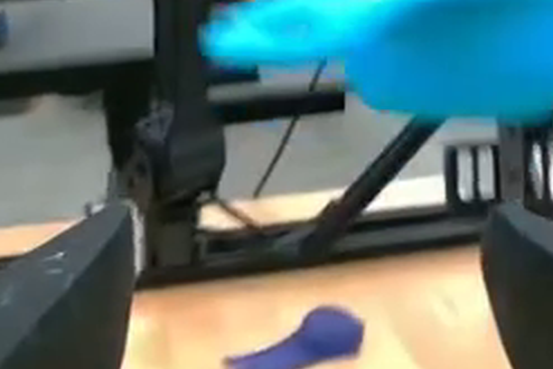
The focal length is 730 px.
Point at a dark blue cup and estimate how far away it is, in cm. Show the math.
Position in the image: (294, 347)
Endpoints: (224, 364), (362, 324)
Size in pixels = √((362 - 224)² + (364 - 324)²) = 144 px
Actual size ≈ 12.0 cm
Distance from the camera = focal length × actual size / size in pixels = 730 × 12.0 / 144 = 60.8 cm
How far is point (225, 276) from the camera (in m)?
0.707
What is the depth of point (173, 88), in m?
0.631
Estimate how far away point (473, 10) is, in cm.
19.3
